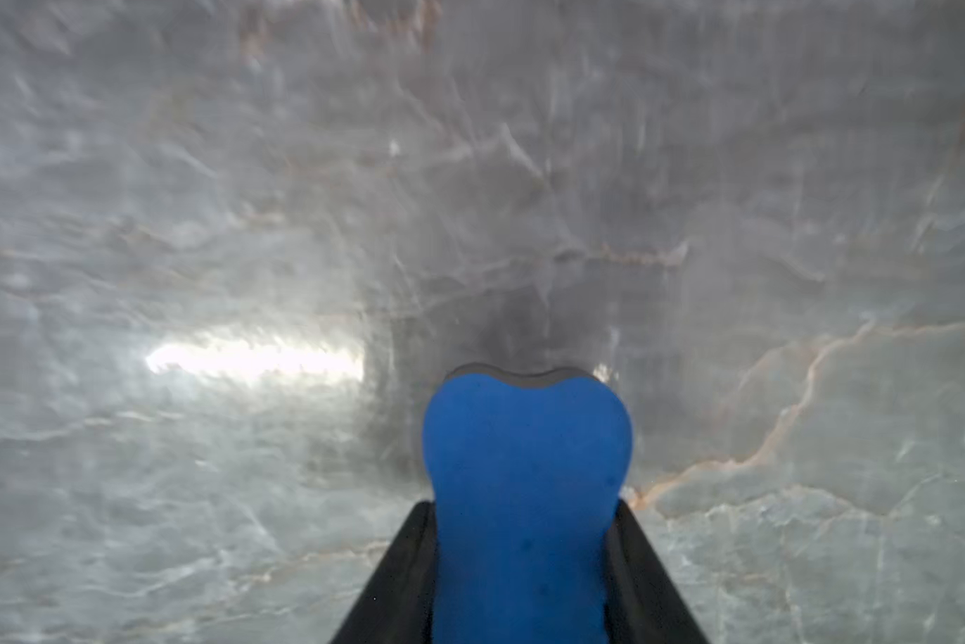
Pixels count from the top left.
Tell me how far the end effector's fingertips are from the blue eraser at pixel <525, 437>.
approximately 0.9 in
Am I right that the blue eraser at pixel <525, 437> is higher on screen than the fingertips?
yes
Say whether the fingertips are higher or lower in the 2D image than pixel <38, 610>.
higher
